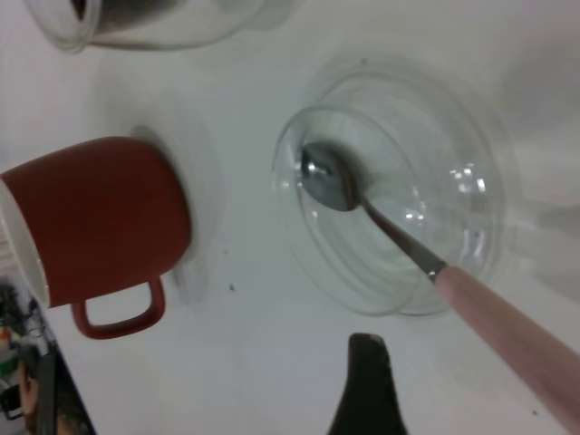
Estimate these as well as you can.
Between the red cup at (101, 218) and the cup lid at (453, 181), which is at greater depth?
the red cup
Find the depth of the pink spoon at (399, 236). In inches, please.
approx. 7.5 in
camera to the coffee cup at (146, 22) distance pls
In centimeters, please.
approx. 18.3 cm
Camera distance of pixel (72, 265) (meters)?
approx. 0.292 m
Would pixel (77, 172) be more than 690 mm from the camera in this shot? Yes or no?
no
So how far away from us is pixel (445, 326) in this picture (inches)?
approx. 7.8 in
